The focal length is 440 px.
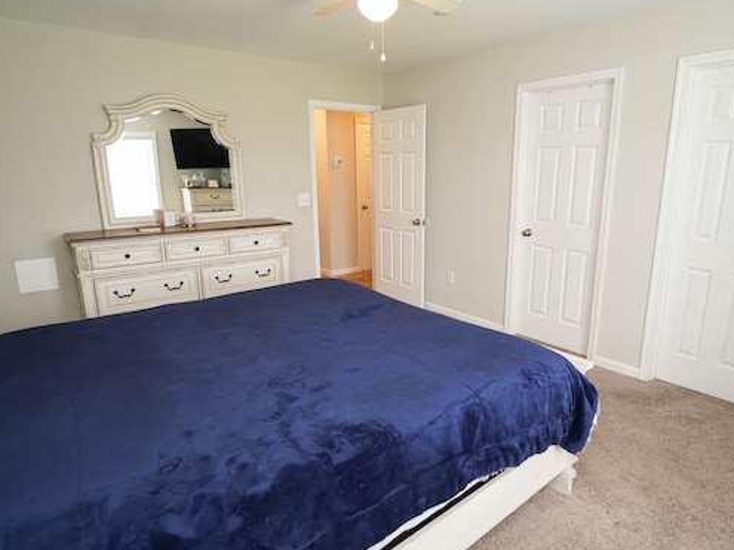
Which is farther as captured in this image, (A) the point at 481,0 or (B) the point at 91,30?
(B) the point at 91,30

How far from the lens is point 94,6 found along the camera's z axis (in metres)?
2.76

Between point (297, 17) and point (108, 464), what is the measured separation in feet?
8.96

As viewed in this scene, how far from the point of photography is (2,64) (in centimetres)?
302

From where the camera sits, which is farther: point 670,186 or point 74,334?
point 670,186

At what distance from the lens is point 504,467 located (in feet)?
5.09

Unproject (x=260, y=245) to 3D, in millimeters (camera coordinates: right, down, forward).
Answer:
(-886, -249, 3804)

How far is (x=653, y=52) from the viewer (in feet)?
8.54

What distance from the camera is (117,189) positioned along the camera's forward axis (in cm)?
350

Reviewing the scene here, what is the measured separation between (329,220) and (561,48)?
3498 mm

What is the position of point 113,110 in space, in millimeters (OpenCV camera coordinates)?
(-1824, -1193, 3357)

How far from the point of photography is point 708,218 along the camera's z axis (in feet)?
8.45

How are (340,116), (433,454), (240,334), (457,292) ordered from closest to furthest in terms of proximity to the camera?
(433,454) → (240,334) → (457,292) → (340,116)

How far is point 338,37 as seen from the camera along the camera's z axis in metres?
3.31

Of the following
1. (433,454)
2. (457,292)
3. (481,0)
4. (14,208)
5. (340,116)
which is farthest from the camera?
(340,116)

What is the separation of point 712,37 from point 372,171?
3058mm

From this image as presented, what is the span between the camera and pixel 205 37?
11.1ft

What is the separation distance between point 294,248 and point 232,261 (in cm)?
83

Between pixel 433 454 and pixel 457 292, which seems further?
pixel 457 292

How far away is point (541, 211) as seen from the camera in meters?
3.43

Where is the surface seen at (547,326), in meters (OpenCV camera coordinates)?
(1.50, 0.43, 3.55)

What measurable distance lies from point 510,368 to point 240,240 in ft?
8.66

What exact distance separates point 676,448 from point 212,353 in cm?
236
